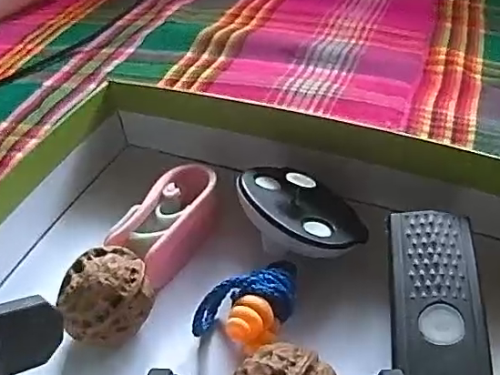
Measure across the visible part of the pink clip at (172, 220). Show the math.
Actual size ≈ 2.5 cm
Endpoints: (146, 196), (198, 244)
Size in pixels = √((198 - 146)² + (244 - 196)²) = 71 px
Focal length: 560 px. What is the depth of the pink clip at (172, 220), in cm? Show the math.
Depth = focal length × actual size / size in pixels = 560 × 2.5 / 71 = 19.7 cm
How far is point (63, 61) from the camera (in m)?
0.314
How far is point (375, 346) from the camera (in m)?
0.166
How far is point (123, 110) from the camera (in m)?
0.228
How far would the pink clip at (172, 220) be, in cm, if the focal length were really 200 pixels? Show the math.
Depth = focal length × actual size / size in pixels = 200 × 2.5 / 71 = 7.0 cm
